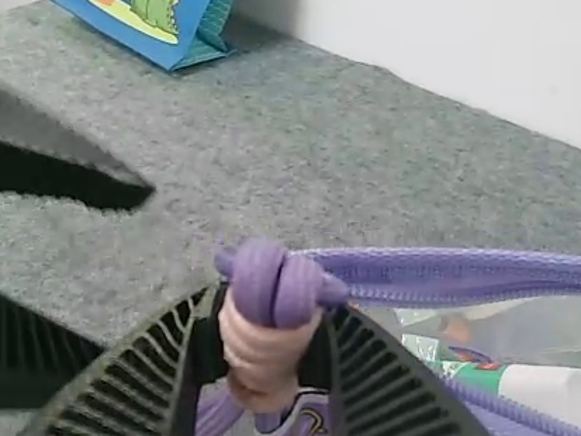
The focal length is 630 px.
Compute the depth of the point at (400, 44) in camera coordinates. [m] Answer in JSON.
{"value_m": 0.577}
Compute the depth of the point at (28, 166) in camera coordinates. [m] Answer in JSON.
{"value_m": 0.159}
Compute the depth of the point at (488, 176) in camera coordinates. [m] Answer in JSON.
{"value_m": 0.477}
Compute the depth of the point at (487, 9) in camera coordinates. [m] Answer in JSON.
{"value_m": 0.510}
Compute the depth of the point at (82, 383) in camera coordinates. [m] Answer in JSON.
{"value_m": 0.094}
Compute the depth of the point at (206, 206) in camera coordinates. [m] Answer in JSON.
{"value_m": 0.436}
